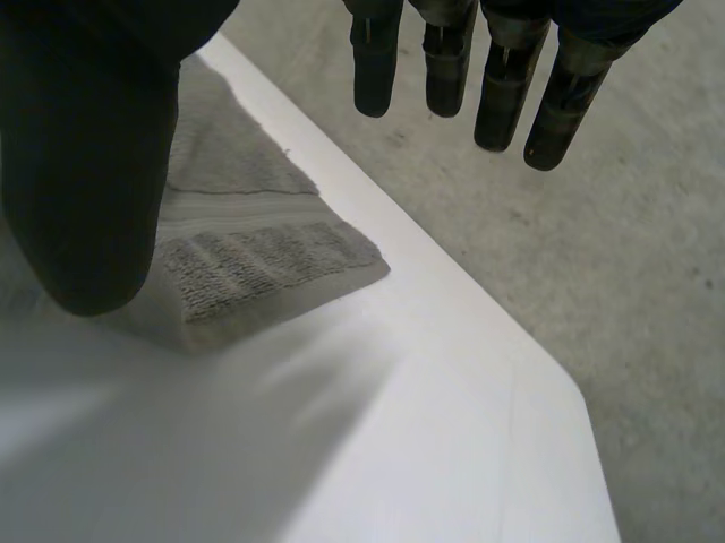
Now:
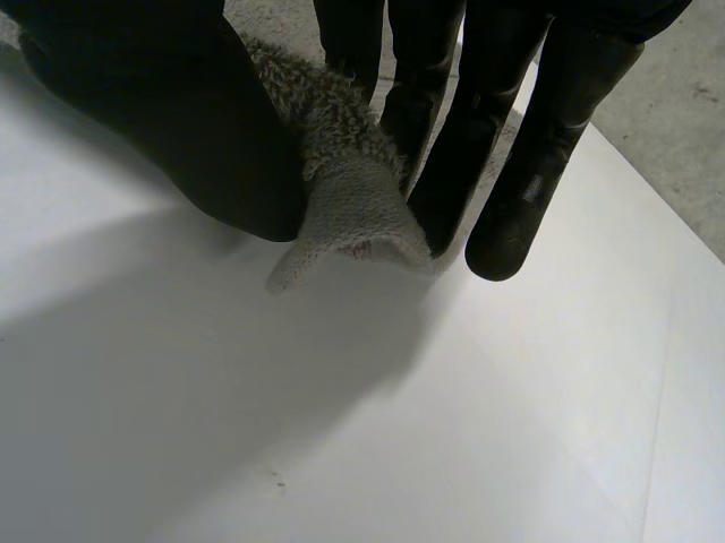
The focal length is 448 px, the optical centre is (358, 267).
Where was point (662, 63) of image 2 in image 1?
[482, 192]
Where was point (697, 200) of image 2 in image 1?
[527, 307]
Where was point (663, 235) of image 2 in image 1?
[500, 345]
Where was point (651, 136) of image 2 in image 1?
[484, 252]
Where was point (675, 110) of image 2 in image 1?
[499, 230]
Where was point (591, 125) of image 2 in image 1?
[434, 242]
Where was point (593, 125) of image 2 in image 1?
[435, 242]
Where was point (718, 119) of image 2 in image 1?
[531, 238]
